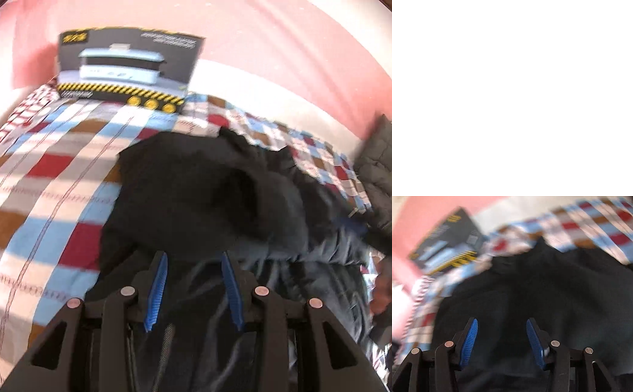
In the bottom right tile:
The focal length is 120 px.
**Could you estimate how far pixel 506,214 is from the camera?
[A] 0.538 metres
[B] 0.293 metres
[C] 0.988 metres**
A

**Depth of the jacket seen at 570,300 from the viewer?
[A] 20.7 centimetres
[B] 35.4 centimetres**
A

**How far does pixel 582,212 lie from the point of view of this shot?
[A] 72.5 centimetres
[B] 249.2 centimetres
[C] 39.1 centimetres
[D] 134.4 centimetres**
C

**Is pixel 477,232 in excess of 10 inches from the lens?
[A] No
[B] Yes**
B

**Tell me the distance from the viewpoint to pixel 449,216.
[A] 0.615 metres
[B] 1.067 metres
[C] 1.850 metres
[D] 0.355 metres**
D

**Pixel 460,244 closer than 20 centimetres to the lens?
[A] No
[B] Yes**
A

